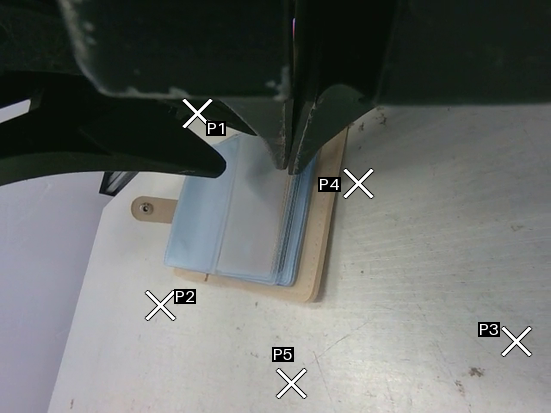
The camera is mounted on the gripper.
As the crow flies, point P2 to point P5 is 18 cm.
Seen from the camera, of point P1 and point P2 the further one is point P2.
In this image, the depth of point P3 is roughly 8 cm.
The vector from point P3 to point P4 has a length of 8 cm.
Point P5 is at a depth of 14 cm.
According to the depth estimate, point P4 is 14 cm from the camera.
